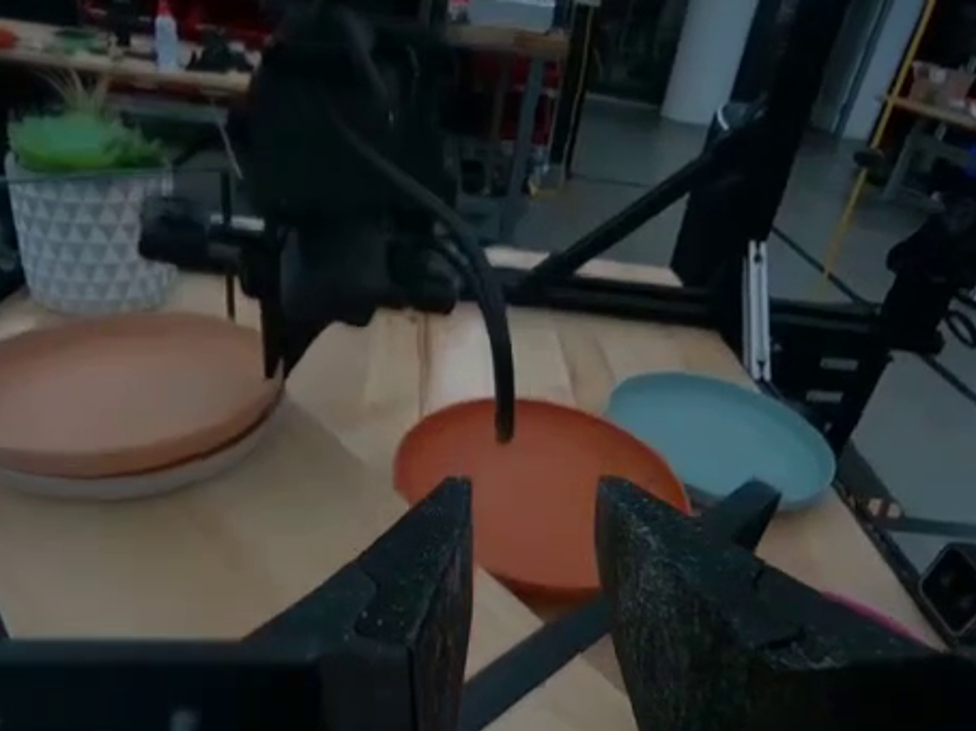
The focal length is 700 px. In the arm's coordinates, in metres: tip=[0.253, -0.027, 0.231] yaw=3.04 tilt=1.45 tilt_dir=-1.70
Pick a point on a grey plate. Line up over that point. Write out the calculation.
Grey plate: at (134, 486)
Where the gripper would land: below the image
Error right in the image ≈ -0.173 m
Error up in the image ≈ 0.219 m
Image right, in the arm's axes = (cos(yaw), sin(yaw)) = (cos(3.04), sin(3.04)) = (-0.995, 0.101)
Image up, in the arm's axes = (-sin(yaw), cos(yaw)) = (-0.101, -0.995)
Move = error right · image right + error up · image up = -0.173 · (-0.995, 0.101) + 0.219 · (-0.101, -0.995) = (0.150, -0.235) m
New position = tip + move = (0.253, -0.027) + (0.150, -0.235) = (0.403, -0.262) m
Distance to move = √(0.150² + (-0.235)²) = 0.279 m
Lined up already (within 0.02 m)? 0.279 ≥ 0.02, so no
